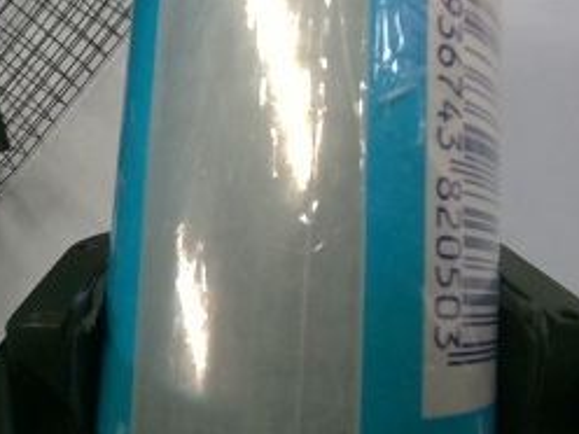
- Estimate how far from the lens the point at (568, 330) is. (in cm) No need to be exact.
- Estimated at 7 centimeters.
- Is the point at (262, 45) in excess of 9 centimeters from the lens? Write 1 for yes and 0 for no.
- 0
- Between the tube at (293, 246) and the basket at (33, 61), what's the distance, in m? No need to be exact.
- About 0.33 meters, straight-line.
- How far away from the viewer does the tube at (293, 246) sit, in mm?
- The depth is 58 millimeters.
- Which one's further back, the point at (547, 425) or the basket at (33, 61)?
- The basket at (33, 61).
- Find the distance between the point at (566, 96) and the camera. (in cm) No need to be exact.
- Somewhere near 18 centimeters.
